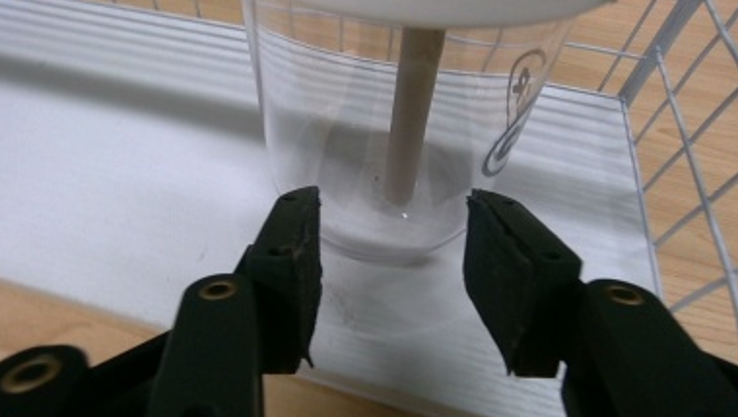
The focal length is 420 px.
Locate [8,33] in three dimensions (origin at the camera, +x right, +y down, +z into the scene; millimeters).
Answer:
(-174, -85, 199)

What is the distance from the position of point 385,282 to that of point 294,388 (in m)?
0.042

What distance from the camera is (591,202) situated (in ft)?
0.508

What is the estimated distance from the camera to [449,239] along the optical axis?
0.134 meters

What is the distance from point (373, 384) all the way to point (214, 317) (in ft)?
0.217

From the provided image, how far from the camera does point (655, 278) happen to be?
13.8 cm

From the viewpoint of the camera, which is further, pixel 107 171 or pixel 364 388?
pixel 107 171

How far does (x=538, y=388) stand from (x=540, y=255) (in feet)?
0.199

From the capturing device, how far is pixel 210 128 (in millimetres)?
166

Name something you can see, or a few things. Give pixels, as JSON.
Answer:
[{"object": "dark printed logo", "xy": [519, 92]}, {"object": "wire rack", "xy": [659, 57]}]

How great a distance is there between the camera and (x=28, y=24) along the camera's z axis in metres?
0.204

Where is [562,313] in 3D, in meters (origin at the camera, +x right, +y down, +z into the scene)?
(0.034, 0.018, 0.074)

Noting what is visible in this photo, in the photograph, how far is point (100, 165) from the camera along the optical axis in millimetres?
152

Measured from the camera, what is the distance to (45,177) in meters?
0.148

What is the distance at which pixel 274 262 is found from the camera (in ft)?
0.230

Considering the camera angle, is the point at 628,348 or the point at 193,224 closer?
the point at 628,348

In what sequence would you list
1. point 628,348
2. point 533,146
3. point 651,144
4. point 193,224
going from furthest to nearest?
point 651,144, point 533,146, point 193,224, point 628,348

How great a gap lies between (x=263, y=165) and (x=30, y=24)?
0.519 feet
